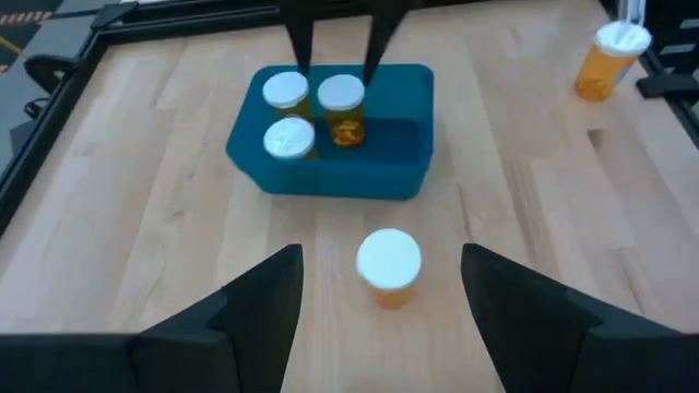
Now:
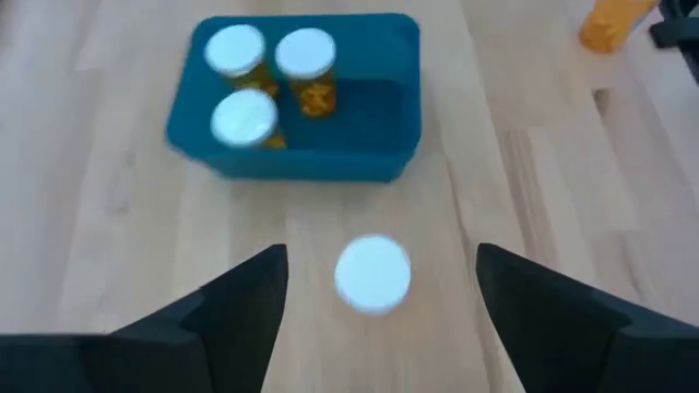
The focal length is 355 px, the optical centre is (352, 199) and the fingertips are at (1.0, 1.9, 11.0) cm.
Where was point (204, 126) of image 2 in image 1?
[256, 145]
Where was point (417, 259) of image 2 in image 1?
[429, 263]
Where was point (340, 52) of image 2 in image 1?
[368, 94]
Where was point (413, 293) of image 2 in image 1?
[424, 292]
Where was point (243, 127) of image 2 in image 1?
[287, 144]
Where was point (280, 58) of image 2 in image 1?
[320, 95]
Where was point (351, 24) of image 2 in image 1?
[380, 72]
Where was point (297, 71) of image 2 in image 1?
[333, 104]
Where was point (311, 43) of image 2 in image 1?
[346, 83]
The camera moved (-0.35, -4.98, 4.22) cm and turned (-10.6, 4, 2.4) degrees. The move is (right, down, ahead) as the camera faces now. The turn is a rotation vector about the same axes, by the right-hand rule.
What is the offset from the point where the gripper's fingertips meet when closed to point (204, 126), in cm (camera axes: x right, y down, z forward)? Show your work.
Same point in image 1: (256, 145)
Lens distortion: small
Corrected for the turn = (256, 145) rotated by (10.6, -4, -2.4) degrees = (220, 78)
Parallax in y = 78 − 126 = -48 px
Pixels from centre = 78 − 199 = -121 px
Depth = (focal length × move down − pixels from centre × move ahead) ÷ parallax = (355 × (-4.98) − (-121) × 4.22) ÷ (-48) = (-1767.9 − (-510.62)) ÷ (-48) = -1257.28 ÷ (-48) = 26.2 cm
Right of the camera = (x − centre x) × depth ÷ focal length = (204 − 352) × 26.2 ÷ 355 = -10.9 cm
Down from the camera = (y − centre y) × depth ÷ focal length = (126 − 199) × 26.2 ÷ 355 = -5.4 cm
From the fingertips = (right, down, depth) − fingertips = (-10.9, -5.4, 26.2) − (1.0, 1.9, 11.0) = (-11.9, -7.3, 15.2) cm
Between the fingers? no
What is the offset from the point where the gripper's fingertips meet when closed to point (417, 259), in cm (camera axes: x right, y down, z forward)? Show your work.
Same point in image 1: (429, 263)
Lens distortion: small
Corrected for the turn = (429, 263) rotated by (10.6, -4, -2.4) degrees = (404, 194)
Parallax in y = 194 − 259 = -65 px
Pixels from centre = 194 − 199 = -5 px
Depth = (focal length × move down − pixels from centre × move ahead) ÷ parallax = (355 × (-4.98) − (-5) × 4.22) ÷ (-65) = (-1767.9 − (-21.1)) ÷ (-65) = -1746.8 ÷ (-65) = 26.9 cm
Right of the camera = (x − centre x) × depth ÷ focal length = (417 − 352) × 26.9 ÷ 355 = 4.9 cm
Down from the camera = (y − centre y) × depth ÷ focal length = (259 − 199) × 26.9 ÷ 355 = 4.5 cm
From the fingertips = (right, down, depth) − fingertips = (4.9, 4.5, 26.9) − (1.0, 1.9, 11.0) = (3.9, 2.6, 15.9) cm
Between the fingers? no
